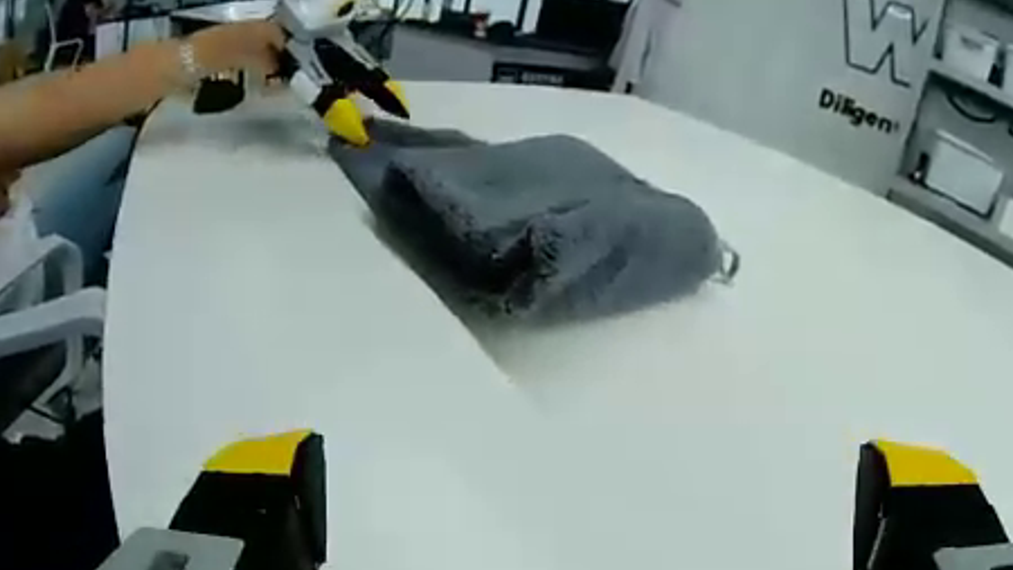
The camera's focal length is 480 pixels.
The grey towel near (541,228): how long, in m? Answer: 0.250 metres
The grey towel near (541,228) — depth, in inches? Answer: 9.2 inches
